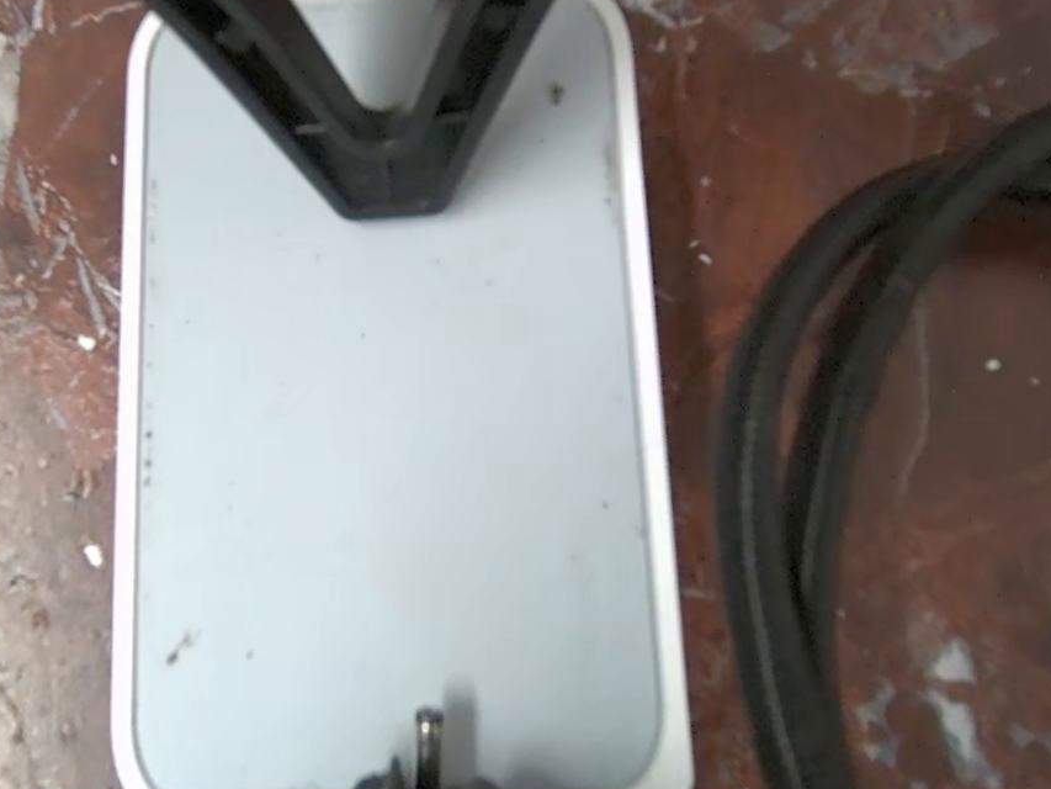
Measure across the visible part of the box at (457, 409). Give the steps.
True span ≈ 7.0 cm
Opposite edges: (117, 436), (662, 394)
Apparent span = √((662 - 117)² + (436 - 394)²) = 547 px
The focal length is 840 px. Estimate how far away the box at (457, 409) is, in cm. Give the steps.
Distance = focal length × true span / apparent span = 840 × 7.0 / 547 = 10.7 cm
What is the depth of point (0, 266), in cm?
13.5
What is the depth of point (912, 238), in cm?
9.7
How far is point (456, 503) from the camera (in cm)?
10.5
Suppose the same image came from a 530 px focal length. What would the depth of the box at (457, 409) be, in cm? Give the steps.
Distance = focal length × true span / apparent span = 530 × 7.0 / 547 = 6.8 cm
